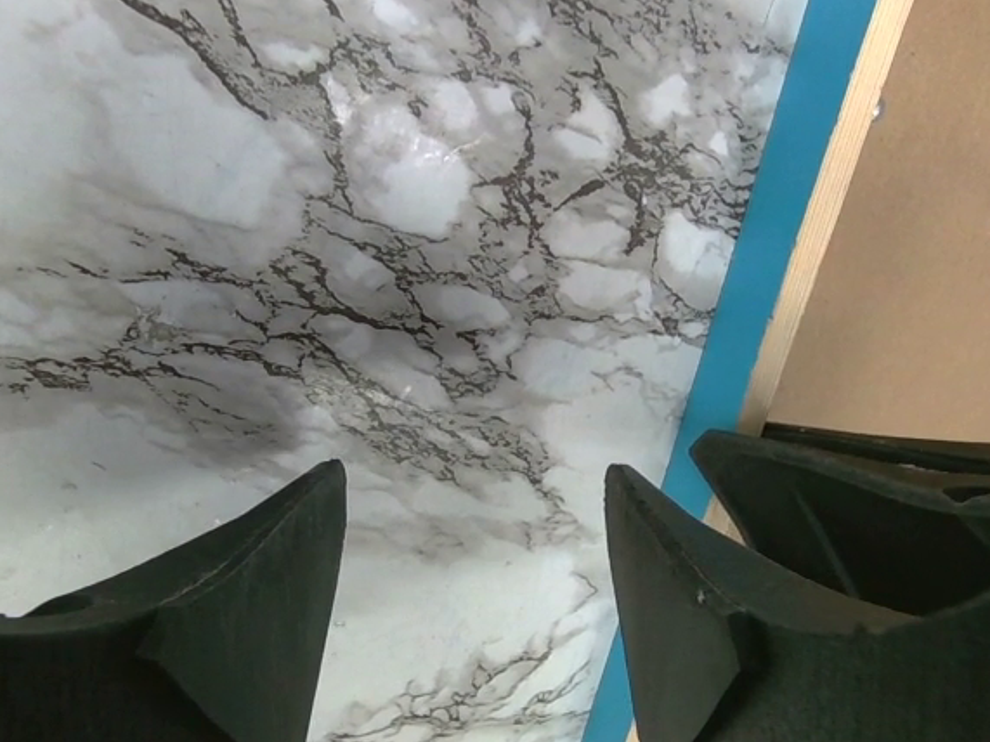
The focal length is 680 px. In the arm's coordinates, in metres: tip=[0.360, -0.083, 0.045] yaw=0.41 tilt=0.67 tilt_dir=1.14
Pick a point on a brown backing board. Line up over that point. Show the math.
Brown backing board: at (924, 337)
Going straight down, the gripper lands at: (417, 423)
Gap right in the picture ≈ 0.207 m
Gap up in the picture ≈ -0.013 m (measured parallel to the ground, though from here the point appears above the landing spot)
Picture right, in the arm's axes = (cos(yaw), sin(yaw)) = (cos(0.41), sin(0.41)) = (0.917, 0.399)
Picture up, in the arm's axes = (-sin(yaw), cos(yaw)) = (-0.399, 0.917)
Move = gap right × picture right + gap up × picture up = 0.207 × (0.917, 0.399) + (-0.013) × (-0.399, 0.917) = (0.195, 0.071) m
New position = tip + move = (0.360, -0.083) + (0.195, 0.071) = (0.555, -0.012) m
Distance to move = √(0.195² + 0.071²) = 0.208 m
Lined up before moving (within 0.02 m)? 0.208 ≥ 0.02, so no
